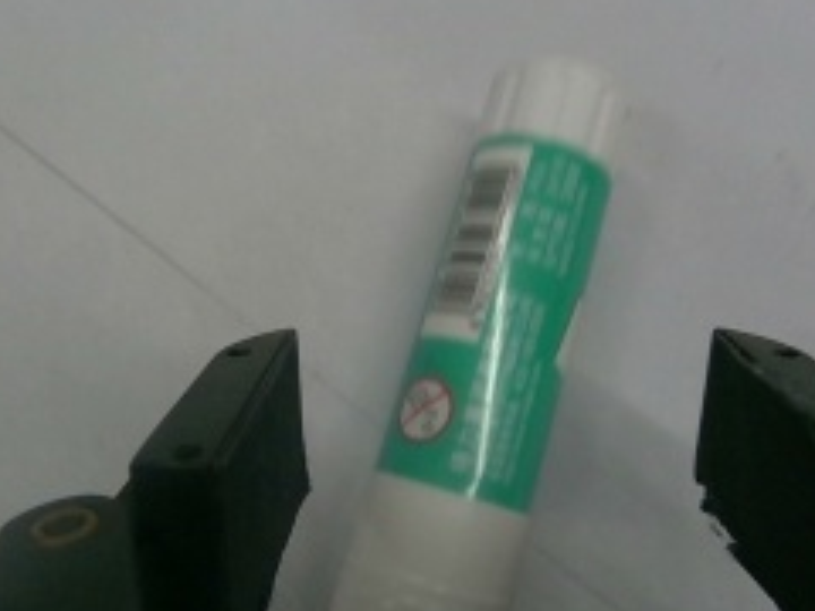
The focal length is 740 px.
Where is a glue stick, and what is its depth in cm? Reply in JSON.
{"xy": [426, 582], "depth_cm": 10.4}
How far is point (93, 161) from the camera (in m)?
0.14
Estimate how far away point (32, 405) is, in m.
0.14
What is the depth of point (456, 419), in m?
0.11
